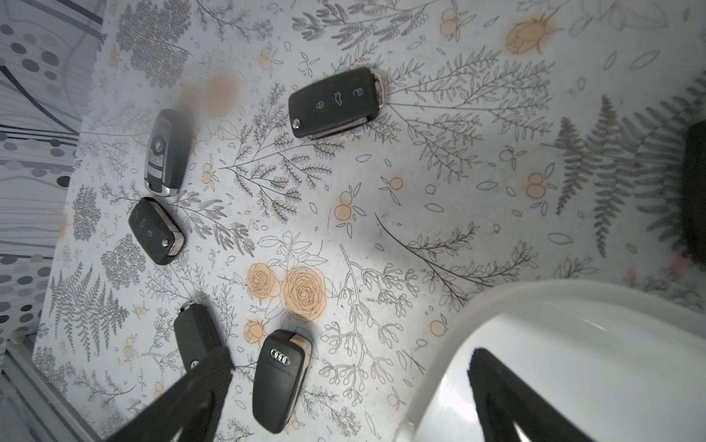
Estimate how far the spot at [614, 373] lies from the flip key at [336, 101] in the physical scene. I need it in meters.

0.207 meters.

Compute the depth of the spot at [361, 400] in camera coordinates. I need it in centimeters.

16.9 centimeters.

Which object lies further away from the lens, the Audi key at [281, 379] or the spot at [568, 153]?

The Audi key at [281, 379].

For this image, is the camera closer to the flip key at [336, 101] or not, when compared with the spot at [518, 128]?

No.

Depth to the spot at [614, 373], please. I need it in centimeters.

12.4 centimeters.

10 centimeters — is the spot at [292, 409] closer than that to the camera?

No.

